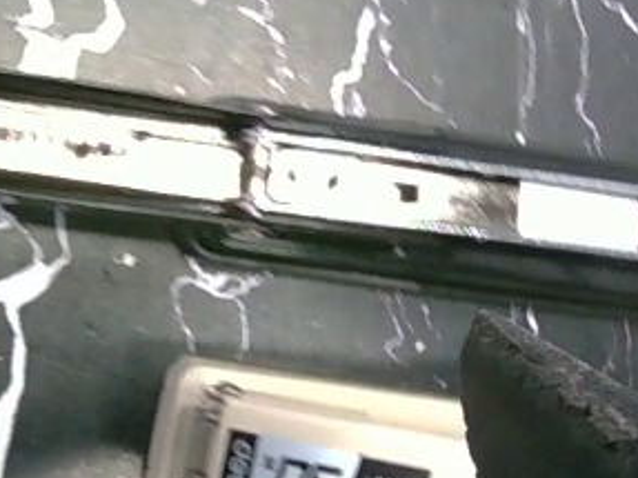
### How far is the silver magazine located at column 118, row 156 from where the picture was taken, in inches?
7.2

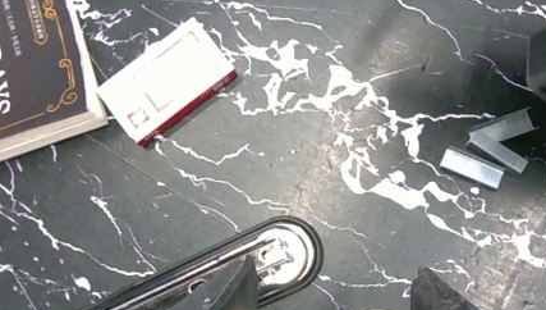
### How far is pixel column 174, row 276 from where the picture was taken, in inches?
12.0

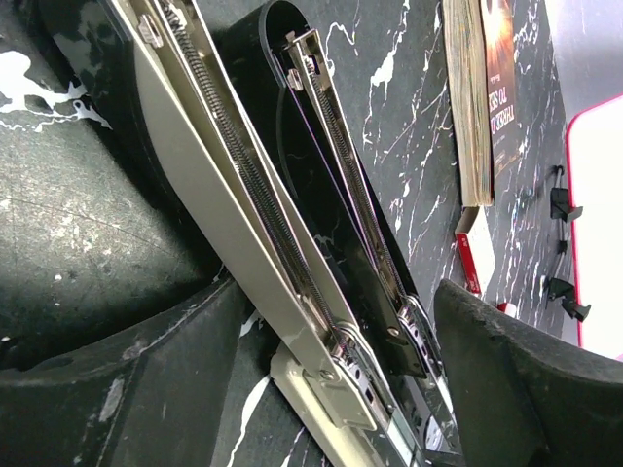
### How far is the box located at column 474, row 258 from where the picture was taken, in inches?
12.5

